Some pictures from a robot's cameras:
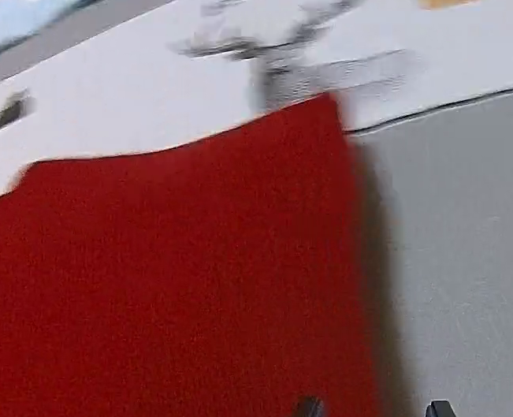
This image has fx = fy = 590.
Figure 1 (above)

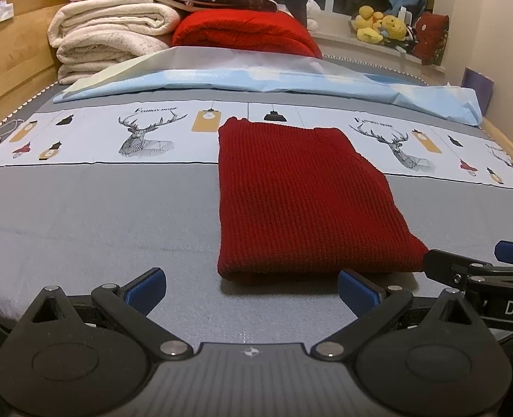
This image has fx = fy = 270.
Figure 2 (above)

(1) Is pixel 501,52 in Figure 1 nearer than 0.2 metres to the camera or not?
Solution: no
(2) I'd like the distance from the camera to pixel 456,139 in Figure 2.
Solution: about 0.708 metres
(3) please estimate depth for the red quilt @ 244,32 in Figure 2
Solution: about 0.811 metres
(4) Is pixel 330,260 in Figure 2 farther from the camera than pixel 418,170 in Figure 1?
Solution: no
